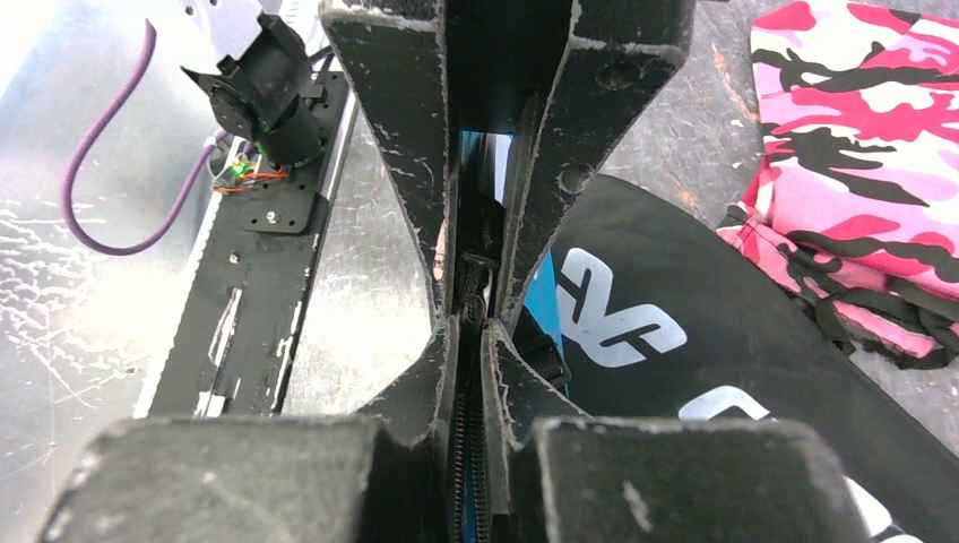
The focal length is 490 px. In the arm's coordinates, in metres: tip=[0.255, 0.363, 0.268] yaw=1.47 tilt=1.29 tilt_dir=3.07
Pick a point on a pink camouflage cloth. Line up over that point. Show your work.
Pink camouflage cloth: pixel (844, 220)
Where the gripper would land: (506, 419)
Error right in the image ≈ 0.257 m
Error up in the image ≈ 0.135 m
Image right, in the arm's axes = (cos(yaw), sin(yaw)) = (cos(1.47), sin(1.47)) = (0.101, 0.995)
Image up, in the arm's axes = (-sin(yaw), cos(yaw)) = (-0.995, 0.101)
Move = error right × image right + error up × image up = 0.257 × (0.101, 0.995) + 0.135 × (-0.995, 0.101) = (-0.108, 0.269) m
Goal = tip + move = (0.255, 0.363) + (-0.108, 0.269) = (0.147, 0.632) m
Distance to move = √((-0.108)² + 0.269²) = 0.290 m
Already lined up (within 0.02 m)? 0.290 ≥ 0.02, so no
